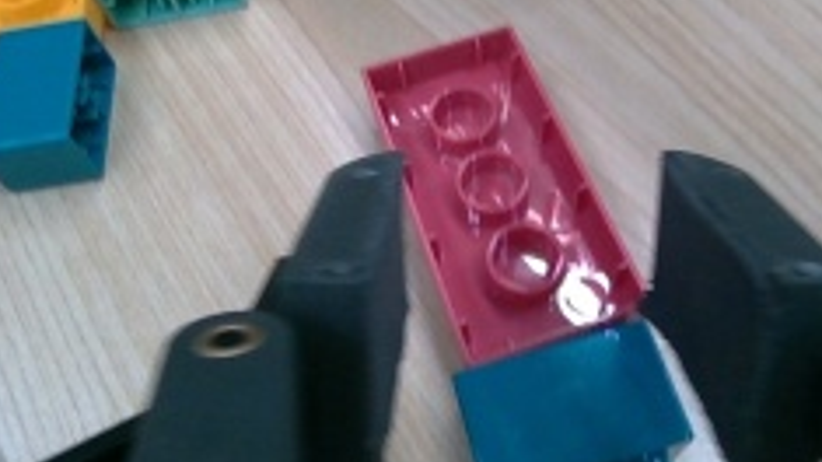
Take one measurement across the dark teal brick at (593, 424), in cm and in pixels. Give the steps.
Physical span ≈ 3.0 cm
Edge pixels: (477, 461), (677, 398)
Apparent span = √((677 − 477)² + (461 − 398)²) = 210 px
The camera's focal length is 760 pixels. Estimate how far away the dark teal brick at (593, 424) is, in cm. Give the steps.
Distance = focal length × physical span / apparent span = 760 × 3.0 / 210 = 10.9 cm
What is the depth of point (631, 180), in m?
0.149
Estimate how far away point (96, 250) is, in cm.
14.6
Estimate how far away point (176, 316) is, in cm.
13.8
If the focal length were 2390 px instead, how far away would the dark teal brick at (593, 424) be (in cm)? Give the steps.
Distance = focal length × physical span / apparent span = 2390 × 3.0 / 210 = 34.1 cm
